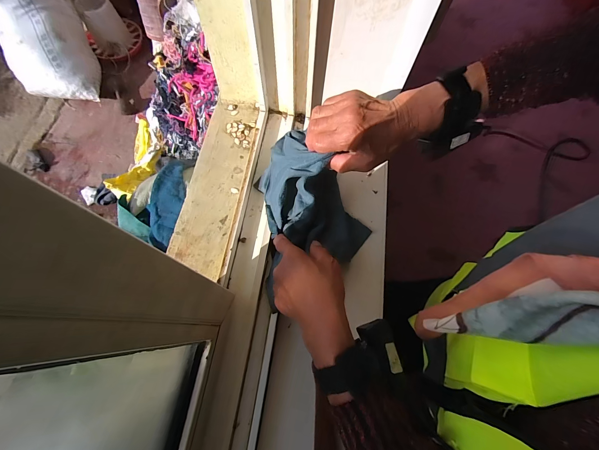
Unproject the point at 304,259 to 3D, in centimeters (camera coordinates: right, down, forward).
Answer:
(0.6, 3.9, 30.6)

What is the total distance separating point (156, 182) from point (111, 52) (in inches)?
71.94

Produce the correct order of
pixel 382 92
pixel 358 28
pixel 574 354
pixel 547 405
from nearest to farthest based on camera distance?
pixel 574 354 < pixel 547 405 < pixel 358 28 < pixel 382 92

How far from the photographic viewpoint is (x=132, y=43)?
1865mm

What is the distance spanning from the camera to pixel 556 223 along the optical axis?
0.237 metres

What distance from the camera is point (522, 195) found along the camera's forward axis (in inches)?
29.10

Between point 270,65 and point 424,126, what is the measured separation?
0.790 ft

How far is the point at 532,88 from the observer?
27.6 cm

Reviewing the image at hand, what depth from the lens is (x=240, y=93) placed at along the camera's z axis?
498 mm

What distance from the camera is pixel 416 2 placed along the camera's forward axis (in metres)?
0.299

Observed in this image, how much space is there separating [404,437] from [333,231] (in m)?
0.245

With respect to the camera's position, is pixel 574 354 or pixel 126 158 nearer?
pixel 574 354

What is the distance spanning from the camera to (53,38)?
1496mm

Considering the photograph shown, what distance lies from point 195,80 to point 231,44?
2.311 feet

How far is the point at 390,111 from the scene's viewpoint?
310mm

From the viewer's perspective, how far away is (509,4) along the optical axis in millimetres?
1094

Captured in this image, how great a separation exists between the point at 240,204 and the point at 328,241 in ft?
0.464

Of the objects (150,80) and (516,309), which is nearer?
(516,309)

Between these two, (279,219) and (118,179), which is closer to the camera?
(279,219)

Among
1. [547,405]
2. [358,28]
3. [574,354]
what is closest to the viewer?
[574,354]

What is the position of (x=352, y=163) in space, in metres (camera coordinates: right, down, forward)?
(0.066, -0.077, 0.335)

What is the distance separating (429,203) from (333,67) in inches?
20.09

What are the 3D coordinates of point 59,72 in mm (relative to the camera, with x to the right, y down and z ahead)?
(-1372, -869, 1543)
